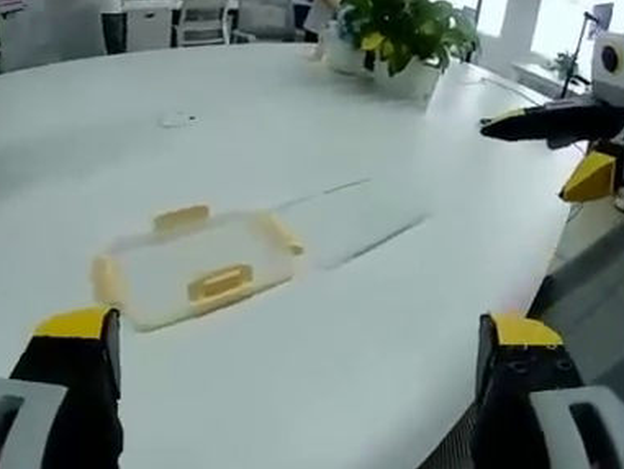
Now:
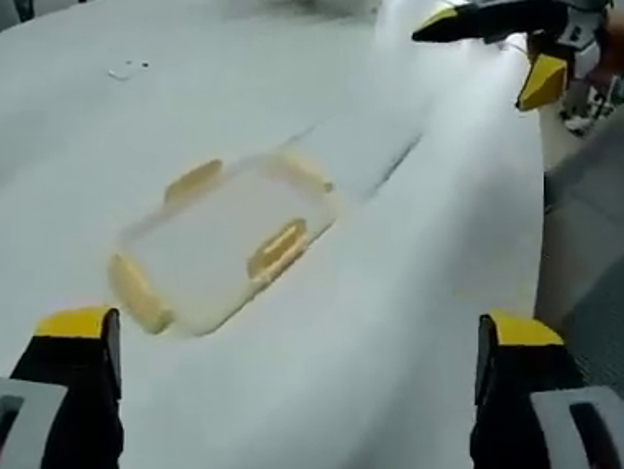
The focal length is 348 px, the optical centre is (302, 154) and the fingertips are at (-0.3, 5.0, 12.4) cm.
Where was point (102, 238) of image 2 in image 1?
[100, 244]
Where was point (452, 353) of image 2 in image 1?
[374, 409]
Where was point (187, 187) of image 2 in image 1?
[175, 222]
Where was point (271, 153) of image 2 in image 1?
[260, 212]
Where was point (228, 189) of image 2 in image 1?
[214, 233]
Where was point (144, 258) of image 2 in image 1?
[123, 266]
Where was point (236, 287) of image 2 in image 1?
[181, 306]
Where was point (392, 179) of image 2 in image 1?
[364, 256]
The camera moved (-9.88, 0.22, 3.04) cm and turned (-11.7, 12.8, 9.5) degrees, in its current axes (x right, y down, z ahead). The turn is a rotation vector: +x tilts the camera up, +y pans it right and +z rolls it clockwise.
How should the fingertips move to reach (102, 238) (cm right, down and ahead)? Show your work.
In image 1: (100, 244)
Lens distortion: too large to triangulate
Depth by eye ≈ 24.6 cm
Right of the camera ≈ -16.5 cm
Down from the camera ≈ 6.9 cm
From the fingertips = (right, down, depth) − fingertips = (-16.5, 6.9, 24.6) − (-0.3, 5.0, 12.4) = (-16.2, 1.9, 12.2) cm
Between the fingers? no
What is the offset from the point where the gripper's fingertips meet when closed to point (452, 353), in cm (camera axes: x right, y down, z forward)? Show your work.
In image 1: (374, 409)
Lens distortion: too large to triangulate
Depth by eye ≈ 20.7 cm
Right of the camera ≈ 11.0 cm
Down from the camera ≈ 14.5 cm
From the fingertips = (right, down, depth) − fingertips = (11.0, 14.5, 20.7) − (-0.3, 5.0, 12.4) = (11.3, 9.5, 8.3) cm
Between the fingers? no
